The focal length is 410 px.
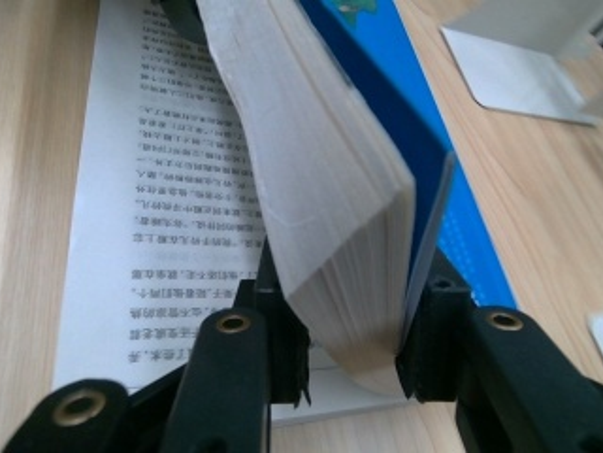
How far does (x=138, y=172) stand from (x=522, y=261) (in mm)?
205

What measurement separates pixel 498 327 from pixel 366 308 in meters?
0.023

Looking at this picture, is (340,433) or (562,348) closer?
(340,433)

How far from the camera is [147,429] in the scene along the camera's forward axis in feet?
0.203

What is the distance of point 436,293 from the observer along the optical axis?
0.074m

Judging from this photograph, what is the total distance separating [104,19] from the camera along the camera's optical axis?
0.692 feet

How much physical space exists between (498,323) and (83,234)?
0.467 feet

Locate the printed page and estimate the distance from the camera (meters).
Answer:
[164,189], 0.174 meters

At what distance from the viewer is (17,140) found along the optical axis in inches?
6.41

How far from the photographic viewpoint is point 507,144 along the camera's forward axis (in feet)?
0.919

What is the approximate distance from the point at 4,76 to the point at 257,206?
12.0 cm

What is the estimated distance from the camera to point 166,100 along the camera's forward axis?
198mm

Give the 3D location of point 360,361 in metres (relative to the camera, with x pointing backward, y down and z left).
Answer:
(-0.085, 0.028, -0.012)

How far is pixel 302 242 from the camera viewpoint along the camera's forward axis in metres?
0.075

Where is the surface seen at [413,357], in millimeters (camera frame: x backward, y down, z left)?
(-79, 25, -22)

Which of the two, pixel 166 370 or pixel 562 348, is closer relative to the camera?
pixel 166 370

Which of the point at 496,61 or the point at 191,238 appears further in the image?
the point at 496,61

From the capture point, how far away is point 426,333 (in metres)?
0.076
